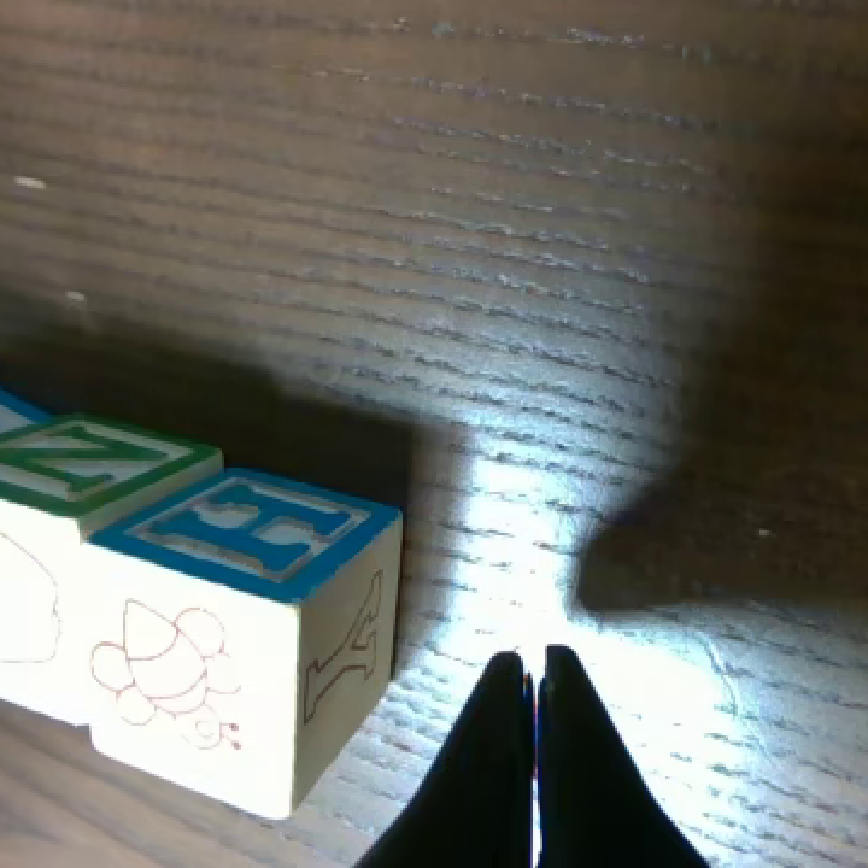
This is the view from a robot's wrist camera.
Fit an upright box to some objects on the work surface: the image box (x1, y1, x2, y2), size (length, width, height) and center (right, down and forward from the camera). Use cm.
white alphabet block: [84, 470, 403, 817], [3.1, 2.9, 2.9], [-2.2, 2.5, 10.7] cm

